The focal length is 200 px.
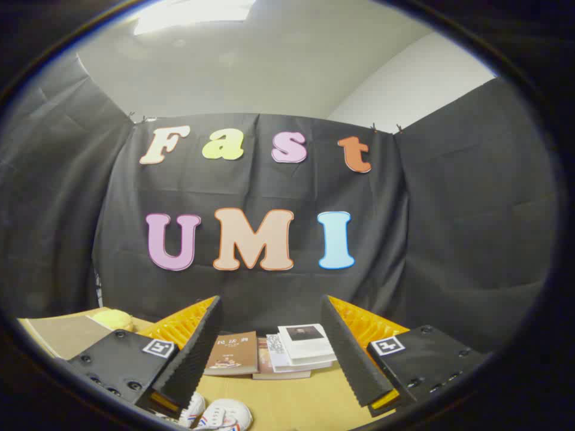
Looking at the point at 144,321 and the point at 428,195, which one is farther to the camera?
the point at 428,195

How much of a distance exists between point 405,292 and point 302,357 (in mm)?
738

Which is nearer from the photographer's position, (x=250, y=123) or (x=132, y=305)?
(x=132, y=305)

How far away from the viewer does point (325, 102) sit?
243.2cm

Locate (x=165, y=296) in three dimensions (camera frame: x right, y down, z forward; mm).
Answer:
(-593, 450, 744)

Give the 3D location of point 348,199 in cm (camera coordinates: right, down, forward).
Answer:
(32.3, -10.1, 99.8)

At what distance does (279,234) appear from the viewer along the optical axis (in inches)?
35.66

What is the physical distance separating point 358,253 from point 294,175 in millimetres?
561

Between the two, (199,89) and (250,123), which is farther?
(199,89)

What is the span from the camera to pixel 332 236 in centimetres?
92.1

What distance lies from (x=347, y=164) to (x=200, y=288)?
1075 mm

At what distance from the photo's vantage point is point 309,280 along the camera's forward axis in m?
0.85

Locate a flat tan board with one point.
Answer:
(62, 336)

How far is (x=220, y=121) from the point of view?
109.1 centimetres

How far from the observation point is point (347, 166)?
105.6cm

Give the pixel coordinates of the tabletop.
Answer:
(308, 398)

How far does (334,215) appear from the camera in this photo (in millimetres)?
956

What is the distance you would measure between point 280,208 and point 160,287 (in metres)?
0.76

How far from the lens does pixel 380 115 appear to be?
1.47 m
